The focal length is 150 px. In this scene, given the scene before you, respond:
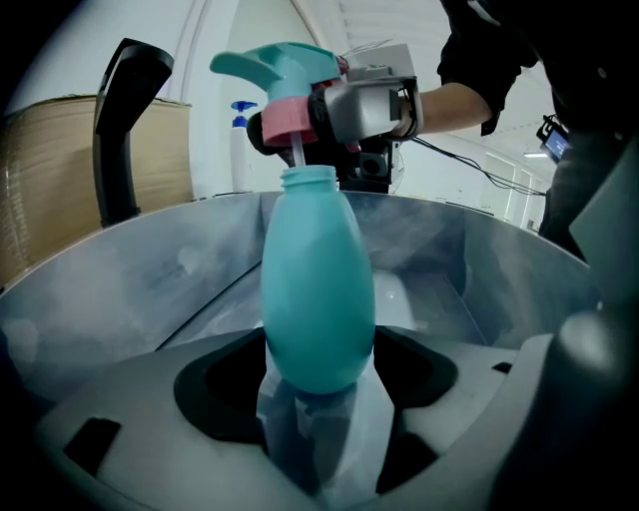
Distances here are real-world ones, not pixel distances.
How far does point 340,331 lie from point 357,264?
0.099ft

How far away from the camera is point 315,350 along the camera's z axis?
0.062m

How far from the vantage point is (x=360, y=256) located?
0.213 feet

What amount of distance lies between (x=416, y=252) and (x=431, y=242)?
3.0cm

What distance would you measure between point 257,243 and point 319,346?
246 millimetres

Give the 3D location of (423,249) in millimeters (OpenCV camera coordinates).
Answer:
(176, -9, 225)

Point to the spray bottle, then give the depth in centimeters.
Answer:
(318, 288), 5.7 centimeters

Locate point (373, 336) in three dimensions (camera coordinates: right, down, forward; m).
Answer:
(0.031, 0.047, 0.077)

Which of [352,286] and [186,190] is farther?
[186,190]

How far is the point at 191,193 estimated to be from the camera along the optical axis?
9.31 inches

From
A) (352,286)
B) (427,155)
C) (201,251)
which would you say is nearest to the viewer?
(352,286)

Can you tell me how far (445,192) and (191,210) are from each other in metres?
3.952

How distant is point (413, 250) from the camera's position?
0.758ft

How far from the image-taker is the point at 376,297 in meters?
0.195

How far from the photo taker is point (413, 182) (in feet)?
8.821

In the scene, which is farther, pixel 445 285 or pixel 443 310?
pixel 445 285

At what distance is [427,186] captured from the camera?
2.637 m

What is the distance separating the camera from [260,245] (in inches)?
10.99
